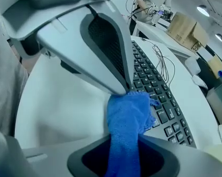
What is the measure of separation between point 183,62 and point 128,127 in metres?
0.506

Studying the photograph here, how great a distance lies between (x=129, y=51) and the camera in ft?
0.299

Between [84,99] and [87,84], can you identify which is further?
[87,84]

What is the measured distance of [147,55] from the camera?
0.277 meters

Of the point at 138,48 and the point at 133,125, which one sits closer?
the point at 133,125

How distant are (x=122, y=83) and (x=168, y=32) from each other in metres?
1.121

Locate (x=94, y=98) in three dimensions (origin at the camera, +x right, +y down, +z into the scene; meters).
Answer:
(-0.032, 0.018, 0.152)

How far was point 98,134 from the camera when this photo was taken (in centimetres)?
11.6

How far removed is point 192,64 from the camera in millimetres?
285

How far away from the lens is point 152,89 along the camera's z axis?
14.7cm

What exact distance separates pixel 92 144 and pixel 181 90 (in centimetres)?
28.2

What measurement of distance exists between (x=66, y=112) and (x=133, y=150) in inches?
4.75

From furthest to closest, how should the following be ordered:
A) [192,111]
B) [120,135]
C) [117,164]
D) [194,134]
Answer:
[192,111], [194,134], [120,135], [117,164]

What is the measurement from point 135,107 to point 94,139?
80mm

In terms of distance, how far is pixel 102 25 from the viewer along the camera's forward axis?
75 millimetres

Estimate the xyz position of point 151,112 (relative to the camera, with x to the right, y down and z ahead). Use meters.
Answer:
(0.070, 0.041, 0.123)

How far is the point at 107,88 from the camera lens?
0.080 meters

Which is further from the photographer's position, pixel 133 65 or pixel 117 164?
pixel 133 65

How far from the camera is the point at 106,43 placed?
0.091 m

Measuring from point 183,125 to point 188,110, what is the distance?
0.098 meters

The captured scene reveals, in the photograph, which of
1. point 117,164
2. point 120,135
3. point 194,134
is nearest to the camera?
point 117,164

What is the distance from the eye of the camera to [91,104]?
0.144m

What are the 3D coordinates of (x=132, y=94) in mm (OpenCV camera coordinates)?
(32, 10, 115)
